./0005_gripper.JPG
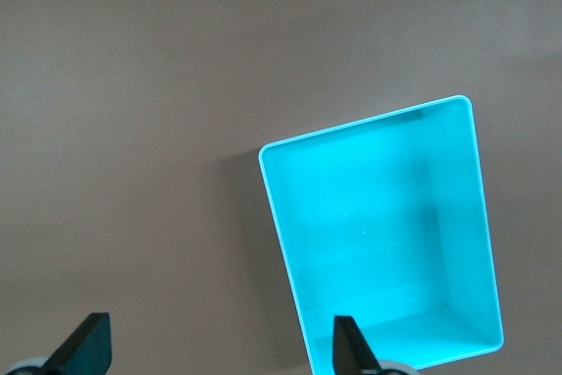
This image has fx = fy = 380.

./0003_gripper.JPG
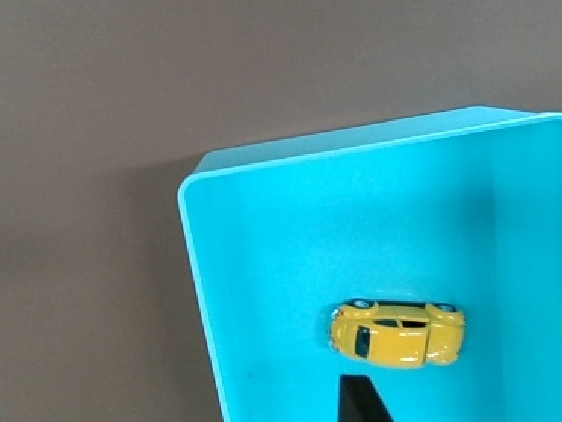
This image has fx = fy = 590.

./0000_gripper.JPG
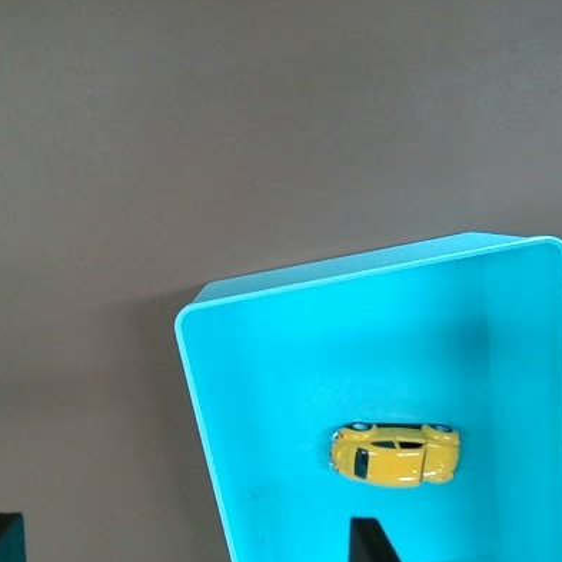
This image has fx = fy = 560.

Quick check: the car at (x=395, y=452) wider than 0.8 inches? yes
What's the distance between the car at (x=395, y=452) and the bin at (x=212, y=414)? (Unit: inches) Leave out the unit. 6.2
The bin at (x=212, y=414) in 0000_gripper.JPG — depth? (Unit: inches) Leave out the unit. 15.5
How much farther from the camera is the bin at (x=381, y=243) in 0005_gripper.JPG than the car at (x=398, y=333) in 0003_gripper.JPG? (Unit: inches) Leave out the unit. 3.6
